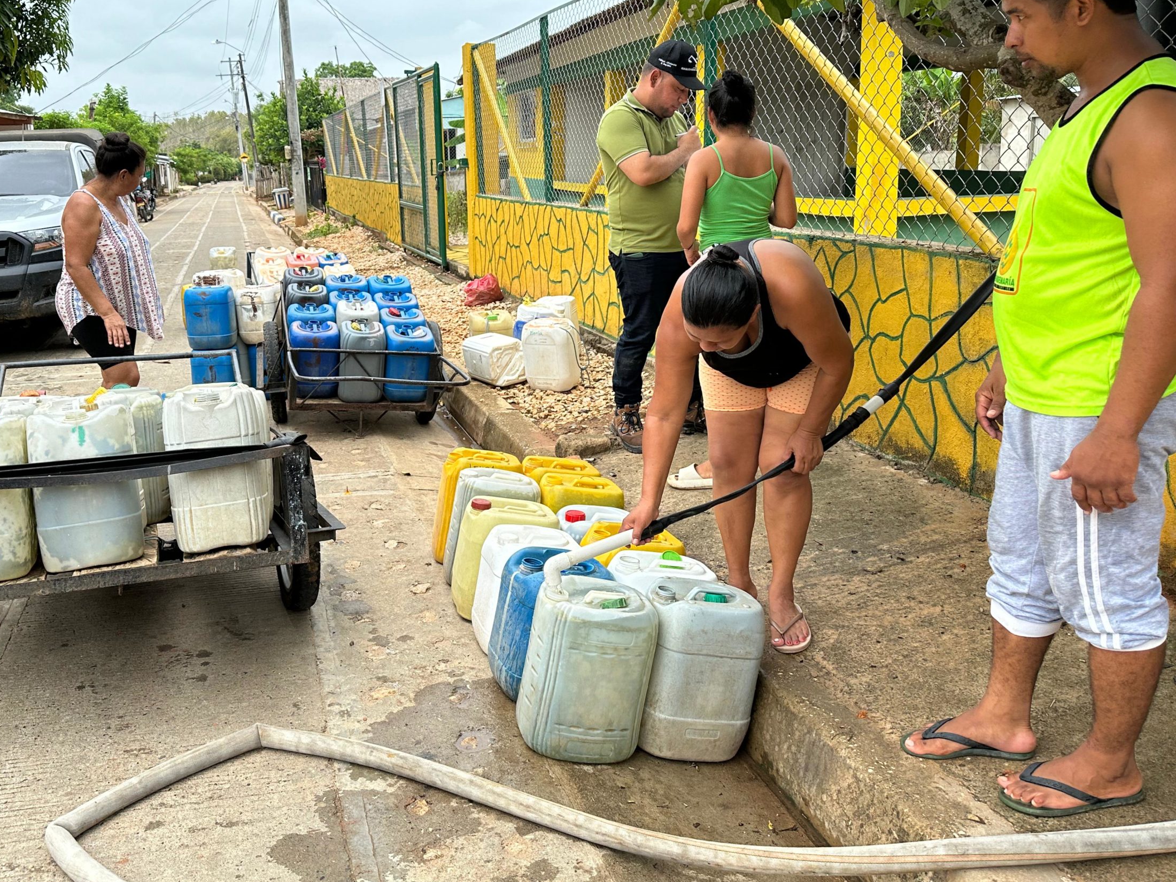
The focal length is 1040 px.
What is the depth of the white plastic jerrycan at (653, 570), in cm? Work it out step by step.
Opposite edges: (609, 570), (715, 574)
Actual size ≈ 34.8 cm
Size in pixels = √((715 − 609)² + (574 − 570)²) = 106 px
Distance from the camera = focal length × actual size ÷ size in pixels = 1040 × 34.8 ÷ 106 = 341.4 cm
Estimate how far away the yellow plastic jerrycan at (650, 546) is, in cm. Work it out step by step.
Opposite edges: (581, 545), (670, 532)
Actual size ≈ 32.9 cm
Size in pixels = √((670 − 581)² + (545 − 532)²) = 90 px
Distance from the camera = focal length × actual size ÷ size in pixels = 1040 × 32.9 ÷ 90 = 380.2 cm
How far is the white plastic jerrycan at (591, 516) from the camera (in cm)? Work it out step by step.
Opposite edges: (570, 536), (624, 509)
Actual size ≈ 22.8 cm
Size in pixels = √((624 − 570)² + (536 − 509)²) = 60 px
Distance from the camera = focal length × actual size ÷ size in pixels = 1040 × 22.8 ÷ 60 = 395.2 cm
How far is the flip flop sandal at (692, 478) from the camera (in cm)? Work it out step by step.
Opposite edges: (667, 479), (712, 478)
Actual size ≈ 21.9 cm
Size in pixels = √((712 − 667)² + (479 − 478)²) = 45 px
Distance from the camera = focal length × actual size ÷ size in pixels = 1040 × 21.9 ÷ 45 = 506.1 cm
